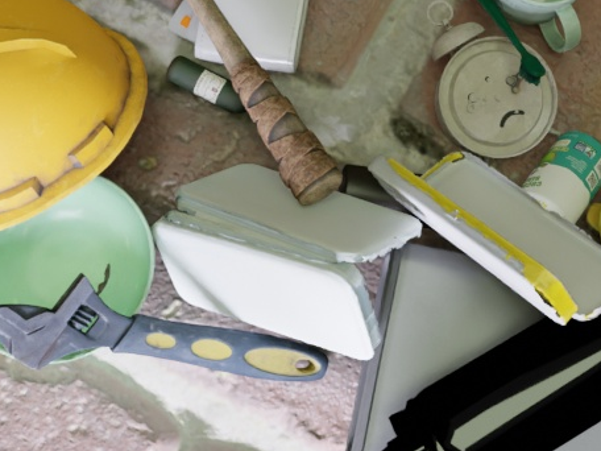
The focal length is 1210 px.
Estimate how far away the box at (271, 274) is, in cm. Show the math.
Edges: (153, 233), (372, 306)
Real size ≈ 18.4 cm
Size in the image = sqrt((372 - 153)^2 + (306 - 233)^2) = 231 px
Distance from the camera = focal length * real size / size in the image = 1210 * 18.4 / 231 = 96.4 cm
